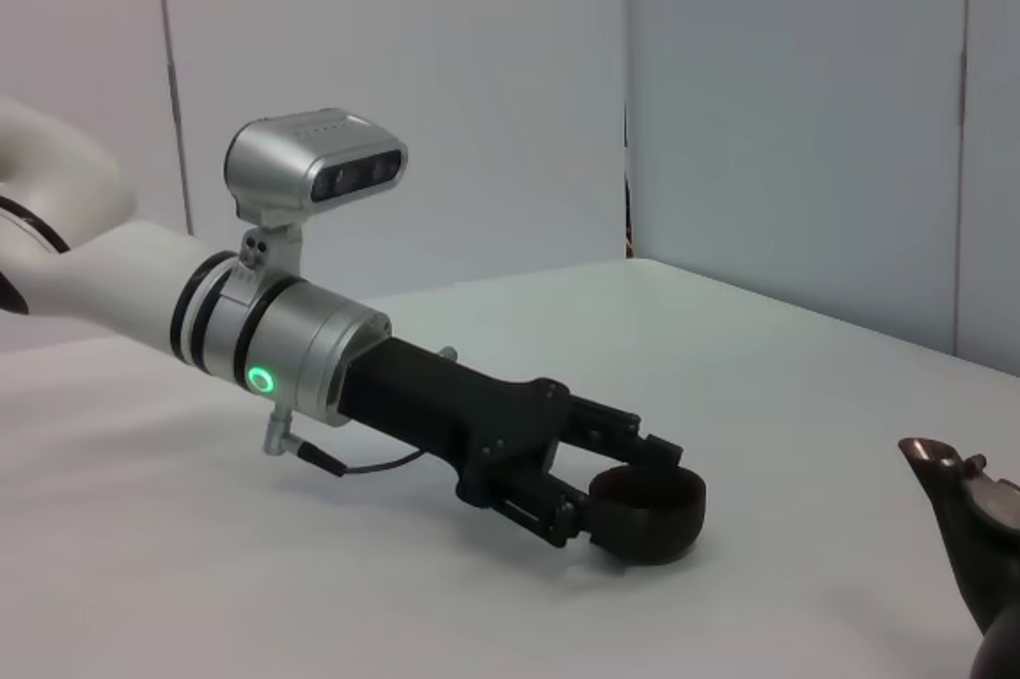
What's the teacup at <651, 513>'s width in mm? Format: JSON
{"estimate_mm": 50}
